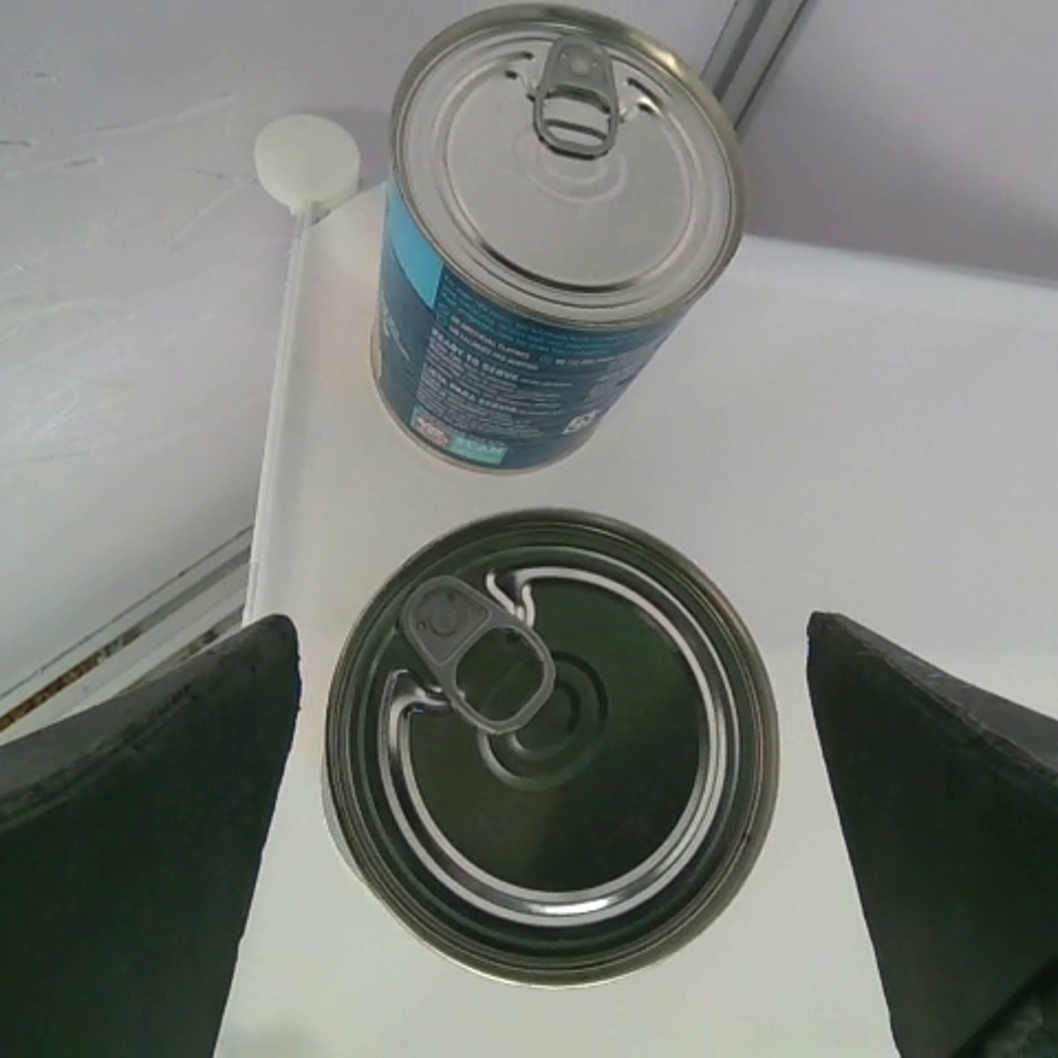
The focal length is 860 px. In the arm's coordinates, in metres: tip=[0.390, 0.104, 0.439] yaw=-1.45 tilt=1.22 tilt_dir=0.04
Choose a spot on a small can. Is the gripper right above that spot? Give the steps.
Small can: at (565, 197)
Where the gripper would land: (536, 652)
Gap right in the picture ≈ 0.006 m
Gap up in the picture ≈ 0.105 m
Picture right, in the arm's axes = (cos(yaw), sin(yaw)) = (cos(-1.45), sin(-1.45)) = (0.121, -0.993)
Picture up, in the arm's axes = (-sin(yaw), cos(yaw)) = (0.993, 0.121)
Move = gap right · picture right + gap up · picture up = 0.006 · (0.121, -0.993) + 0.105 · (0.993, 0.121) = (0.105, 0.007) m
Goal = tip + move = (0.390, 0.104) + (0.105, 0.007) = (0.495, 0.111) m
Length of the move = √(0.105² + 0.007²) = 0.105 m
Lined up (within 0.02 m)? 0.105 ≥ 0.02, so no
